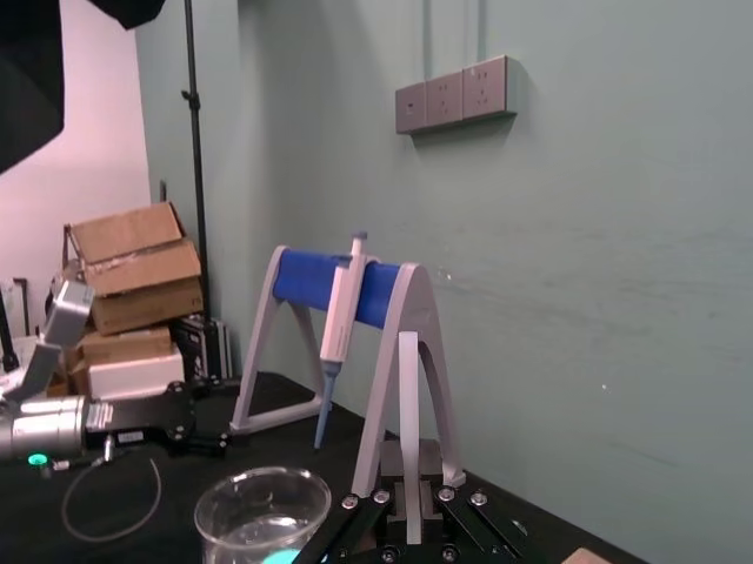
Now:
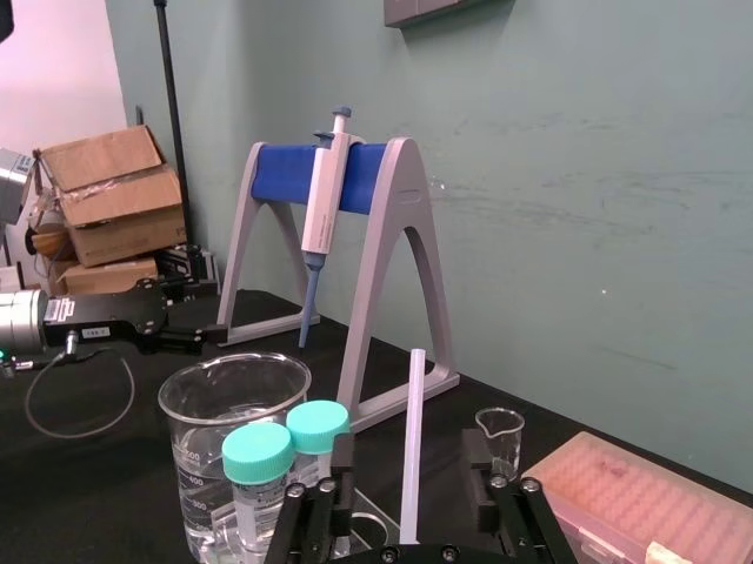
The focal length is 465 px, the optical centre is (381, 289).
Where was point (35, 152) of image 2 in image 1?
[66, 227]
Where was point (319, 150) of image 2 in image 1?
[338, 270]
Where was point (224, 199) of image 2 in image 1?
[239, 273]
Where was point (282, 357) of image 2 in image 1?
[307, 474]
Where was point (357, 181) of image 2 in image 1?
[371, 296]
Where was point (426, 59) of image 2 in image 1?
[434, 163]
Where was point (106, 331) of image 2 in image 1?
[140, 436]
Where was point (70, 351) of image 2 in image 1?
[107, 458]
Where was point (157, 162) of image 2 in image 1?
[177, 236]
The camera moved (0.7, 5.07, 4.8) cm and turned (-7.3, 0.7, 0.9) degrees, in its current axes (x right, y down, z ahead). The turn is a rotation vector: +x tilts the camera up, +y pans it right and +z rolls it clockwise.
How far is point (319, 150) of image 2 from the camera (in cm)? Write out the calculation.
In image 1: (338, 270)
Lens distortion: small
Without the rotation = (338, 270) rotated by (7.3, -0.7, -0.9) degrees = (331, 211)
Shift in y = 211 − 150 = 61 px
Pixels from centre = 211 − 289 = -78 px
Depth = (focal length × move down − pixels from centre × move ahead) / shift = (465 × 5.07 − (-78) × 4.8) / 61 = (2357.55 − (-374.4)) / 61 = 2731.95 / 61 = 44.8 cm
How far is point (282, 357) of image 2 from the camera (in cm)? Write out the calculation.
In image 1: (307, 474)
Lens distortion: small
Without the rotation = (307, 474) rotated by (7.3, -0.7, -0.9) degrees = (307, 410)
Shift in y = 410 − 357 = 53 px
Pixels from centre = 410 − 289 = 121 px
Depth = (focal length × move down − pixels from centre × move ahead) / shift = (465 × 5.07 − 121 × 4.8) / 53 = (2357.55 − 580.8) / 53 = 1776.75 / 53 = 33.5 cm
